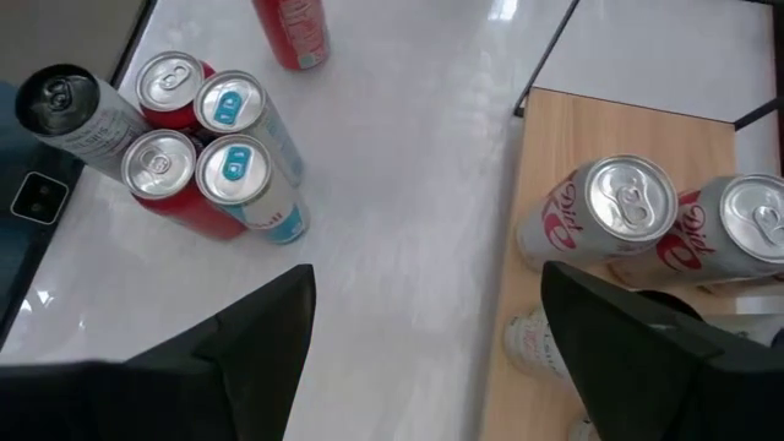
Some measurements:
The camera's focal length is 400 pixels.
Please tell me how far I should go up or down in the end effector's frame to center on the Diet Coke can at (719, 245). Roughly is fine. 4 cm down.
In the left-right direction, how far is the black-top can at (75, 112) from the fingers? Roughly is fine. 22 cm to the left.
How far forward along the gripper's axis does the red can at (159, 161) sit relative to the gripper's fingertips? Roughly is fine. About 19 cm.
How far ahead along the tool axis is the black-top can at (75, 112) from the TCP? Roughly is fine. About 17 cm.
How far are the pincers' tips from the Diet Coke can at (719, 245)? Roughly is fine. About 22 cm.
